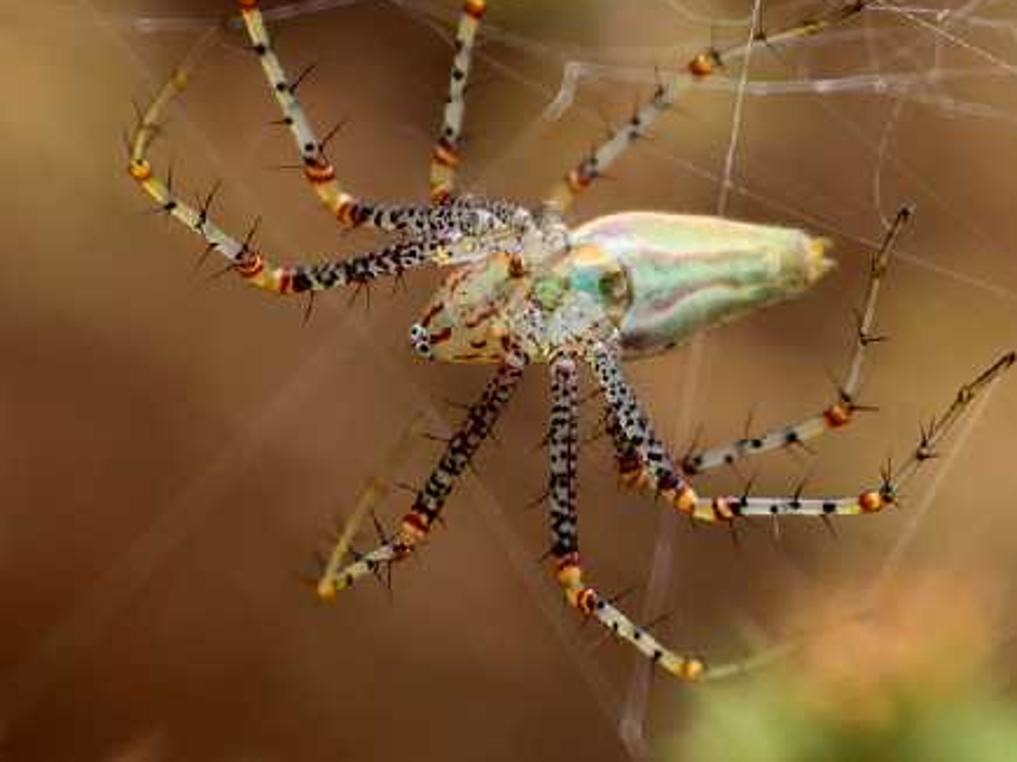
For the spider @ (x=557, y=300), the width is 4.1 centimetres.
